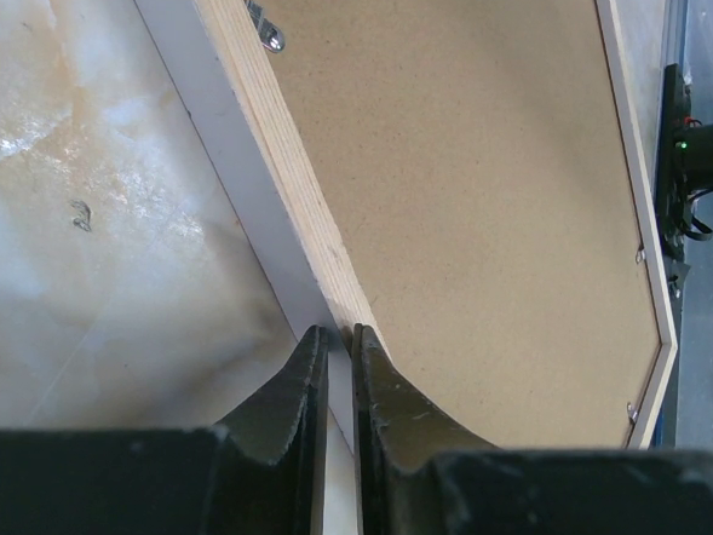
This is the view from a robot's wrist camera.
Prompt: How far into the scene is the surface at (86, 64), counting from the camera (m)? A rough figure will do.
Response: approx. 0.12 m

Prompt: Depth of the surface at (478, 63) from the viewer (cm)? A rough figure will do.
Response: approx. 23 cm

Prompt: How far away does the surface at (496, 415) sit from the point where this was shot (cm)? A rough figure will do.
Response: approx. 24 cm

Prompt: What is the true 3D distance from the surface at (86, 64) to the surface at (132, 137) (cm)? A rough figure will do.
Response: approx. 2 cm

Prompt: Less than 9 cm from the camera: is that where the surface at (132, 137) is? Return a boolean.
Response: false

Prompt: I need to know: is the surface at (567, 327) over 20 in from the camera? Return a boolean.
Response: false

